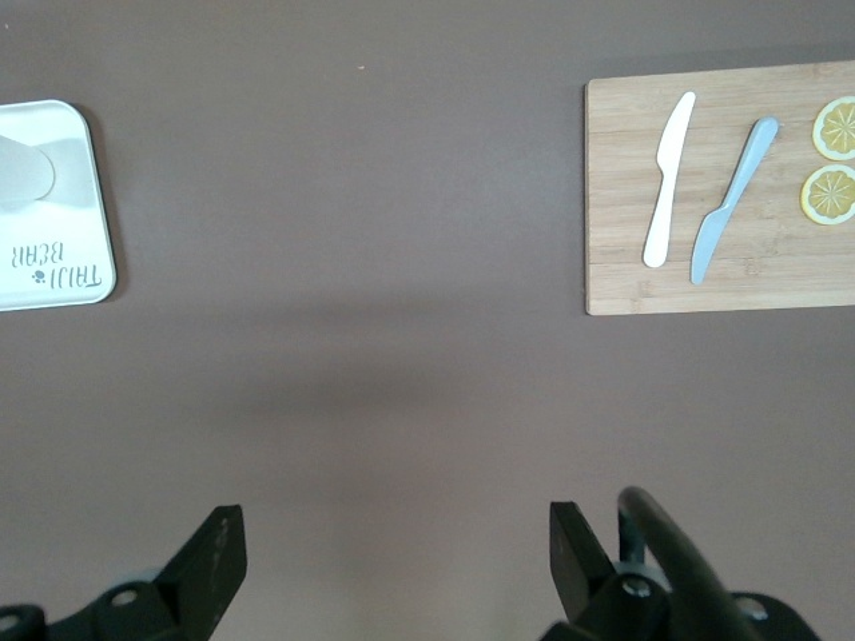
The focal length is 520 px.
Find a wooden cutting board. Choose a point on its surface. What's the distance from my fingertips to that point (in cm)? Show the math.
Where the fingertips would meet: pixel (396, 510), depth ≈ 16.4 cm
Wooden cutting board: pixel (615, 200), depth ≈ 53.0 cm
Forward = object depth − fingertip depth = 53.0 − 16.4 = 36.6 cm
Right of the fingertips ≈ 20.0 cm
Down from the fingertips ≈ -18.5 cm
Straight-line distance = √(forward² + right² + down²) = √(36.6² + 20.0² + (-18.5)²) = 45.6 cm
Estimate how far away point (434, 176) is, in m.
0.547
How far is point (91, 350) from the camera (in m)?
0.604
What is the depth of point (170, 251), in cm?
57.8
